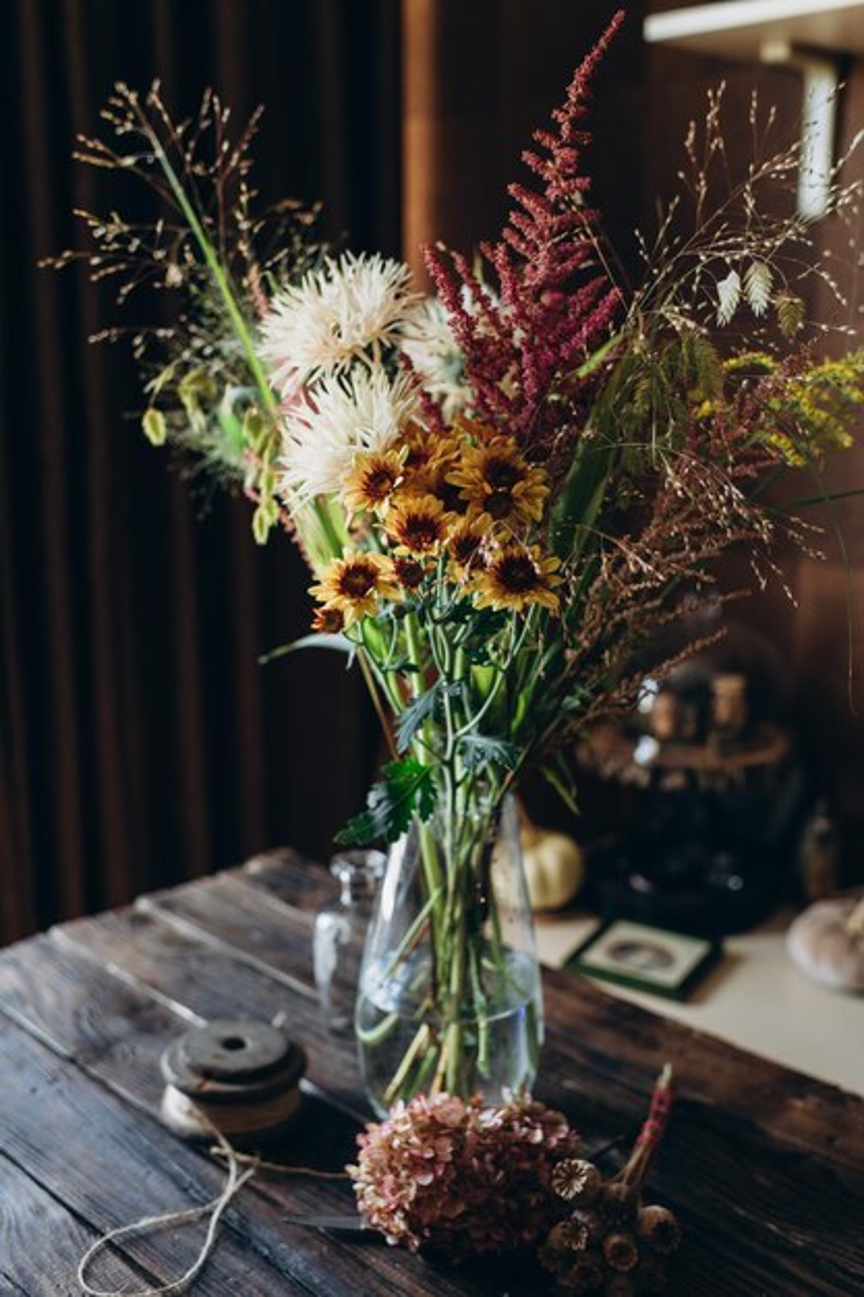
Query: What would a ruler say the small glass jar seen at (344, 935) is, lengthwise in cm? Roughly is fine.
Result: The maximum extent of the small glass jar seen at (344, 935) is roughly 14 cm.
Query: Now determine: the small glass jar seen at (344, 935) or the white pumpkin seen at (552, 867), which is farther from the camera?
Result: In terms of distance to the camera, between the small glass jar seen at (344, 935) and the white pumpkin seen at (552, 867) the larger belongs to the white pumpkin.
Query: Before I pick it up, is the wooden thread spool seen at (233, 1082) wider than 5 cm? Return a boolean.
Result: true
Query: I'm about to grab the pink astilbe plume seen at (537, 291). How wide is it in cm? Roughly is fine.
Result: Width-wise, the pink astilbe plume seen at (537, 291) comes in at 12 cm.
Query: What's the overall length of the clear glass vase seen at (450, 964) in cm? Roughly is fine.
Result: The object referred to as the clear glass vase seen at (450, 964) is roughly 19 cm long.
